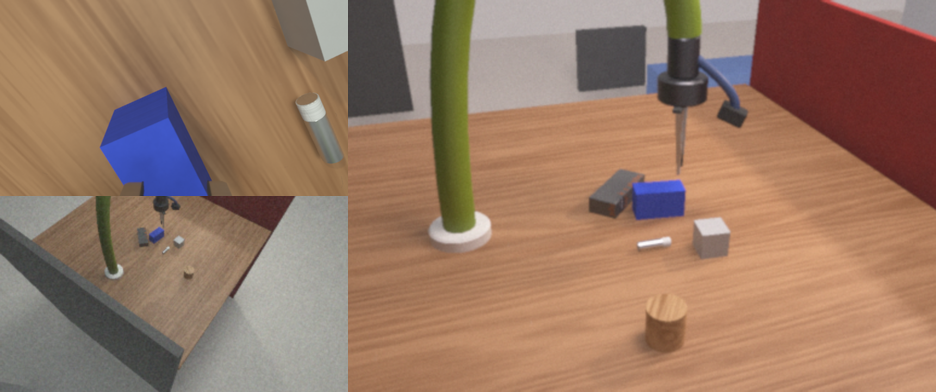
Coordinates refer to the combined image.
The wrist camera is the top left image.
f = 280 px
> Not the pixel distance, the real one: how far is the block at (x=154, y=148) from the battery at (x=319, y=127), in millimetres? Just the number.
110
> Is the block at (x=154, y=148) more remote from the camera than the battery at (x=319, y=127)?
No.
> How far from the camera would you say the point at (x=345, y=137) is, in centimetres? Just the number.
19.8
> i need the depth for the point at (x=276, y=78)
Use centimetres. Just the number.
18.0
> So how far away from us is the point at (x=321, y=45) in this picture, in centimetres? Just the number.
13.1
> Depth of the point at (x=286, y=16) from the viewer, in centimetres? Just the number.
15.4
